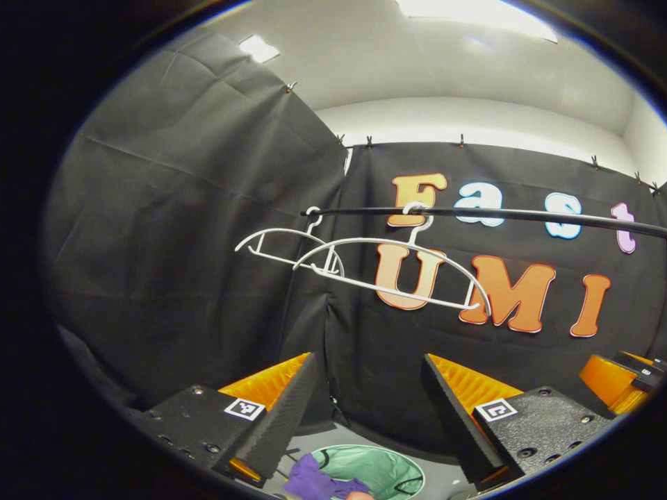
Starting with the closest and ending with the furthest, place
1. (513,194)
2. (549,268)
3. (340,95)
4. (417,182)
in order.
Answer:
(549,268) → (513,194) → (417,182) → (340,95)

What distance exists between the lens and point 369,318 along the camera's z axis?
3.078 feet

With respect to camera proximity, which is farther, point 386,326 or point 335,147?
point 335,147

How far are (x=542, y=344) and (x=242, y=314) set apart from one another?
3.626ft

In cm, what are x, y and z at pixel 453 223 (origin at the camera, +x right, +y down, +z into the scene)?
(48.7, -12.8, 81.0)

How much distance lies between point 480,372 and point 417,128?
7.790 feet

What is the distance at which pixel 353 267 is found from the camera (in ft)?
3.373

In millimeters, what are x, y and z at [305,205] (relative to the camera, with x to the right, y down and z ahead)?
(-128, -222, 958)

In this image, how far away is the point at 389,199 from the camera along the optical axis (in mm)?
1037

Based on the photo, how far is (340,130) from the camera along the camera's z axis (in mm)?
2344

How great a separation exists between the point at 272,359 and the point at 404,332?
0.562m

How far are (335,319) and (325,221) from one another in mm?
545

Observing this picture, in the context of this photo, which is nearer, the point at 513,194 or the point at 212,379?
the point at 212,379

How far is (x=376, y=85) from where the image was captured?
1.821 meters

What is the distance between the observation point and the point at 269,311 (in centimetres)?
79.4

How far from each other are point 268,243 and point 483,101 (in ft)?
9.066

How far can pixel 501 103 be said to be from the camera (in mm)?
1408

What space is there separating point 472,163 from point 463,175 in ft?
0.337

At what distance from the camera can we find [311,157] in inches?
38.27

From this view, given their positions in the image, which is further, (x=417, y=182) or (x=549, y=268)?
(x=417, y=182)

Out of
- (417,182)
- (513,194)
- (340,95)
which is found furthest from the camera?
(340,95)

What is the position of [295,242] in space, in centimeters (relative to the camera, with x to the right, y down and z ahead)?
(-15.9, -3.7, 91.6)

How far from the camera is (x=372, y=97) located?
2076 mm
